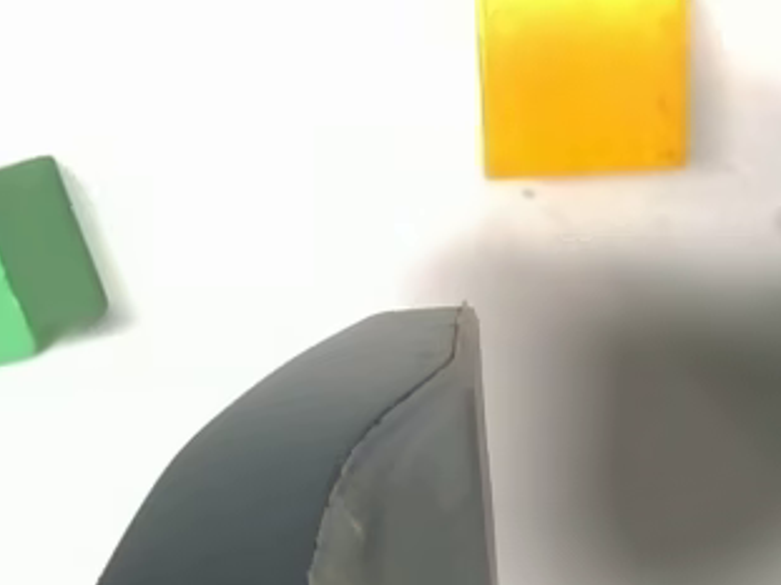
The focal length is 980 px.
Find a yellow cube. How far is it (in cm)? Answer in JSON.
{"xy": [583, 36], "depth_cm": 18.3}
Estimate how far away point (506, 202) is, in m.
0.234
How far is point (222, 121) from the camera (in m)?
0.229
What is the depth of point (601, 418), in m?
0.254
